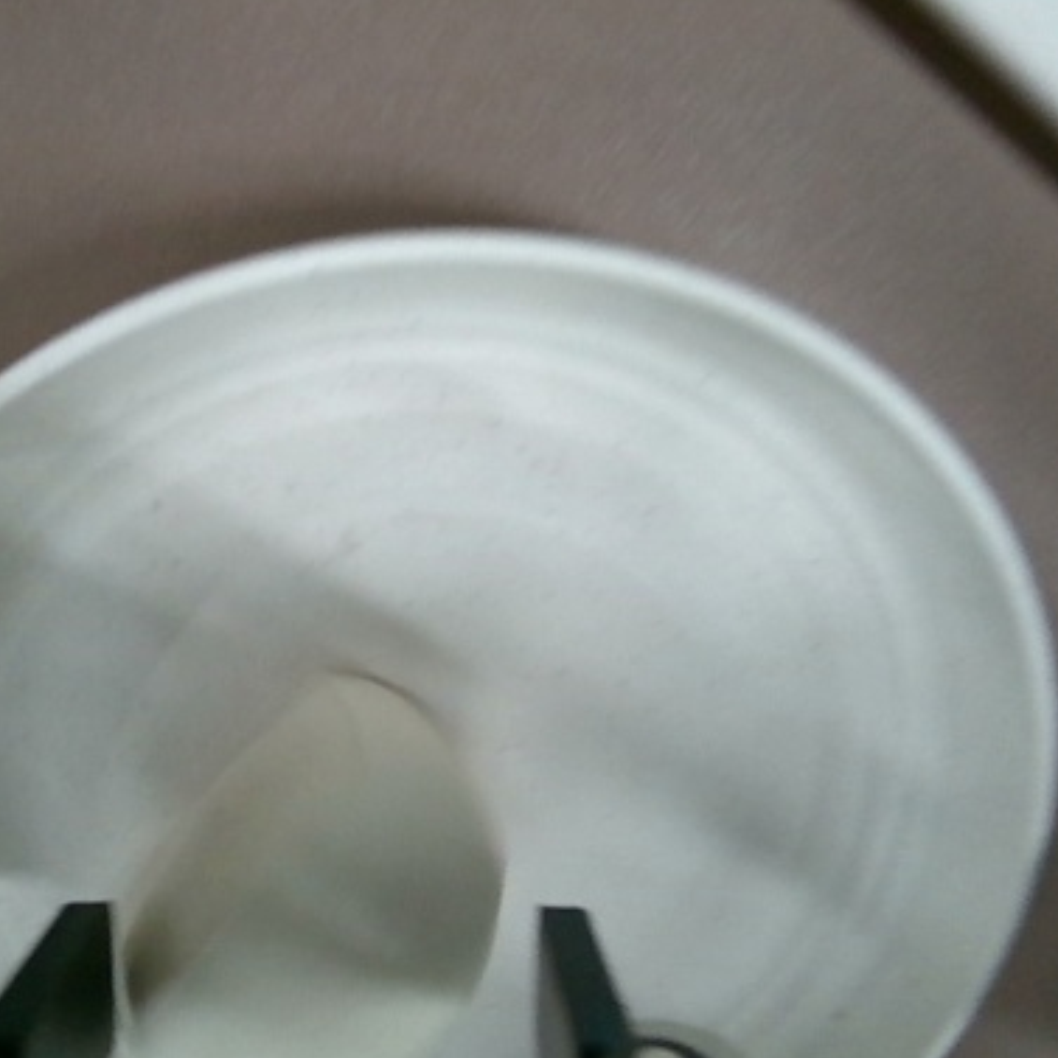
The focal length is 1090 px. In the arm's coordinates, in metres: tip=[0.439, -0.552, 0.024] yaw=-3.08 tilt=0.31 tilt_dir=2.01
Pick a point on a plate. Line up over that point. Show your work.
Plate: pixel (747, 604)
Spot straight below the gripper: (322, 998)
Offset right in the picture: about 0.069 m
Offset up in the picture: about 0.053 m
Picture right, in the arm's axes = (cos(yaw), sin(yaw)) = (cos(-3.08), sin(-3.08)) = (-0.998, -0.062)
Picture up, in the arm's axes = (-sin(yaw), cos(yaw)) = (0.062, -0.998)
Move = offset right * picture right + offset up * picture up = 0.069 * (-0.998, -0.062) + 0.053 * (0.062, -0.998) = (-0.066, -0.057) m
New position = tip + move = (0.439, -0.552) + (-0.066, -0.057) = (0.373, -0.609) m
Length of the move = sqrt((-0.066)^2 + (-0.057)^2) = 0.087 m
Lined up to begin with (within 0.02 m)? 0.087 >= 0.02, so no
